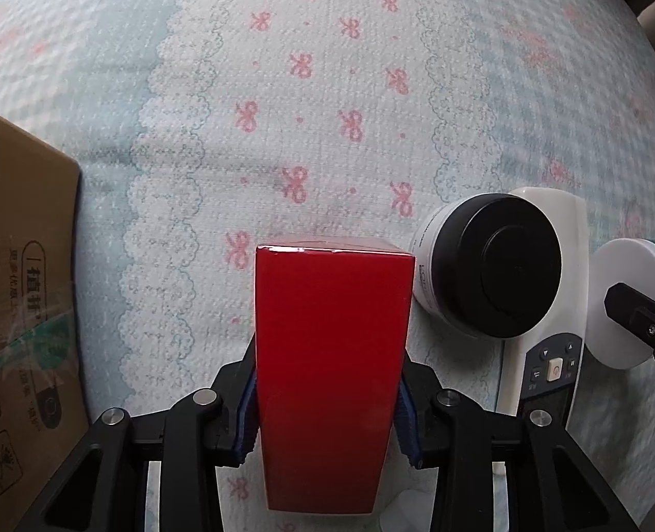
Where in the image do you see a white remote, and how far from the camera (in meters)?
[554, 354], 0.130 meters

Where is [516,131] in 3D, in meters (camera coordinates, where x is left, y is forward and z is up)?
(-0.106, 0.143, 0.075)

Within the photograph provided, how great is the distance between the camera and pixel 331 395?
8.6 centimetres

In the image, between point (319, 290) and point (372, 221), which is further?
point (372, 221)

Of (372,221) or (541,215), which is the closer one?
(541,215)

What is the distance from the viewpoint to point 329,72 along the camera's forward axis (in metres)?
0.13

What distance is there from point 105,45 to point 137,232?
125mm

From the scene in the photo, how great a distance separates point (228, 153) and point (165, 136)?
1.34 inches

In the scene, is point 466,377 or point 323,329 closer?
point 323,329

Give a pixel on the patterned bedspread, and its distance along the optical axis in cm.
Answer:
(302, 96), 13.2 cm

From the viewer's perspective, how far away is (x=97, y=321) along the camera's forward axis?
0.12 m

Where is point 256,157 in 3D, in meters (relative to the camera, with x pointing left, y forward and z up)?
(0.031, 0.131, 0.047)

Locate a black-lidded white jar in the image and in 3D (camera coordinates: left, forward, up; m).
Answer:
(491,266), at (-0.053, 0.093, -0.001)

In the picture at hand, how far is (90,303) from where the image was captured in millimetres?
123

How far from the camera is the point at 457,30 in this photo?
142 millimetres

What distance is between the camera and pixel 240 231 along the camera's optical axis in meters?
0.13

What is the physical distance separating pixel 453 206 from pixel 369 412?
78 mm

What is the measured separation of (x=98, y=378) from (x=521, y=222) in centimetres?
19.8

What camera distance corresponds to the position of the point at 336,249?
81mm

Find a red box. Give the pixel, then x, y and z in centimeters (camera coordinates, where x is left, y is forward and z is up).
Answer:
(327, 364), at (0.0, 8.4, -2.7)

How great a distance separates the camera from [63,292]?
4.38 inches
